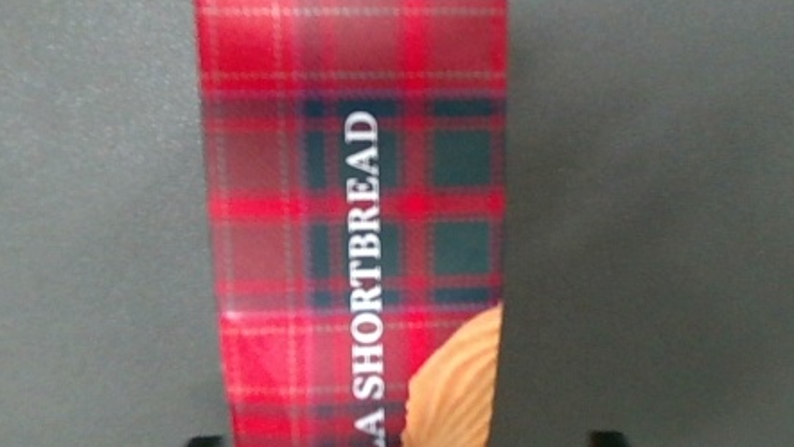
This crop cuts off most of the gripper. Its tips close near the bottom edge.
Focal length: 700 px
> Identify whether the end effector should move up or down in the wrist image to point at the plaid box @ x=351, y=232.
Up
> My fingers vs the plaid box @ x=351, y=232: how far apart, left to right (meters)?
0.003 meters to the left
